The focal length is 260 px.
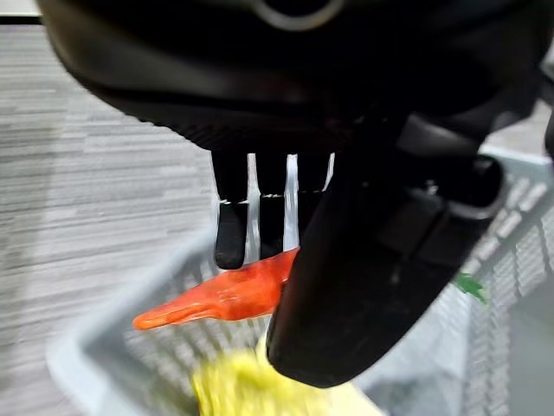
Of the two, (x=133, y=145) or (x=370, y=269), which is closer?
(x=370, y=269)

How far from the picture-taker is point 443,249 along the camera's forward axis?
2.15 inches

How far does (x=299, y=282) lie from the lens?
0.076 m

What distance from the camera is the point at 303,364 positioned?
0.291 feet

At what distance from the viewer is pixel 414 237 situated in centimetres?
5.4

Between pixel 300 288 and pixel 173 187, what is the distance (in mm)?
843

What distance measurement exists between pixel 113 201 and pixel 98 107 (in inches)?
18.43

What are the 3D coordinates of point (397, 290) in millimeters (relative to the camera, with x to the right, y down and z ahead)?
(26, 17, 63)

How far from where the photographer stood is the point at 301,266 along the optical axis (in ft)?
0.244

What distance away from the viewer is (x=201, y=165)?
2.949 ft

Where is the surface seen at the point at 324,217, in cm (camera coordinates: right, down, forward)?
(0.8, 0.0, 6.4)

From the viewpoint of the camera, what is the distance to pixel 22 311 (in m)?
0.572

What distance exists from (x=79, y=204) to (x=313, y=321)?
0.898m

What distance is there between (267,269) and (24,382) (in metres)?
0.686

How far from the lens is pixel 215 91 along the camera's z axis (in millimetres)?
50

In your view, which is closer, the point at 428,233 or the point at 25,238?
the point at 428,233

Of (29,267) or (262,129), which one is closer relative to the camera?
(262,129)
